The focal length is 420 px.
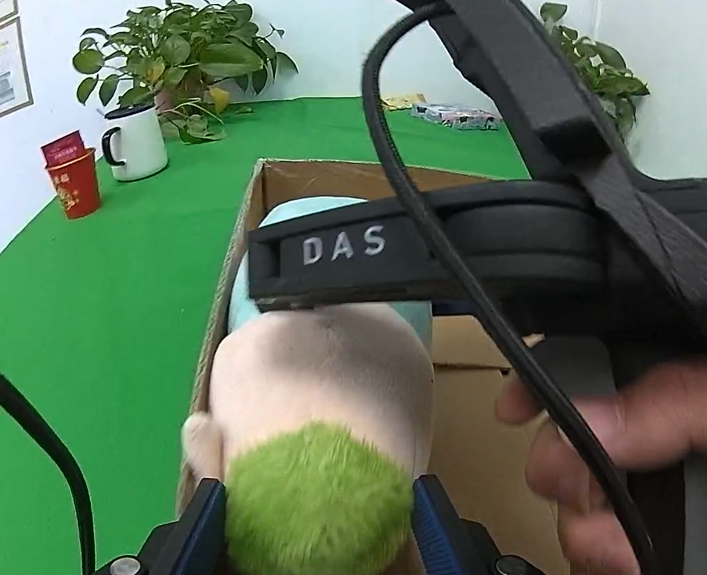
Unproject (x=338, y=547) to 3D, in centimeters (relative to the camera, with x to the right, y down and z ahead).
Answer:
(-0.3, 6.3, 8.9)

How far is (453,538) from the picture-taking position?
0.258ft

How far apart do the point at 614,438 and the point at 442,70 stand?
3.067ft

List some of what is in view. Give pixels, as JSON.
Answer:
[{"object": "black cable", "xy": [36, 422]}, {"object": "open cardboard box", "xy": [253, 192]}]

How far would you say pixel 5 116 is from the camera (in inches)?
26.73

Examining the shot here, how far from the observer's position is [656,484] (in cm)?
8.2

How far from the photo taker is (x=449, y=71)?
842 millimetres

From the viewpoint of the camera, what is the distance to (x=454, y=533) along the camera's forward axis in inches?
3.17

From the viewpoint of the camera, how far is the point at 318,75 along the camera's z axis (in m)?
0.824

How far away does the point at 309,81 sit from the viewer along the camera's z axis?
829 millimetres

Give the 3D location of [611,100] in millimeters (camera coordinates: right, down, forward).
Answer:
(539, -425, 701)

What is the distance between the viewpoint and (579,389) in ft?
0.312
